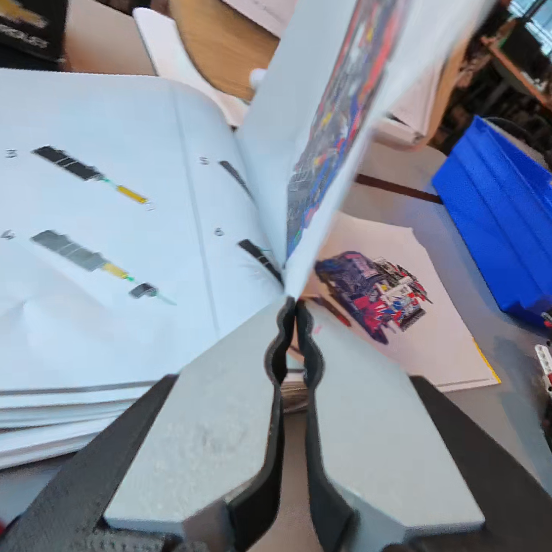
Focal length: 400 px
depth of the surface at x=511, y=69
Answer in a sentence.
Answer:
The picture puts the surface at x=511, y=69 at a depth of 298.7 centimeters.
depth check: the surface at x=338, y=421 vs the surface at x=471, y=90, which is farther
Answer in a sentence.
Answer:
Of the surface at x=338, y=421 and the surface at x=471, y=90, the more remote from the camera is the surface at x=471, y=90.
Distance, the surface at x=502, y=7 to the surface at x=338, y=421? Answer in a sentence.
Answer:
The segment joining the surface at x=502, y=7 and the surface at x=338, y=421 has a length of 553.2 centimeters.
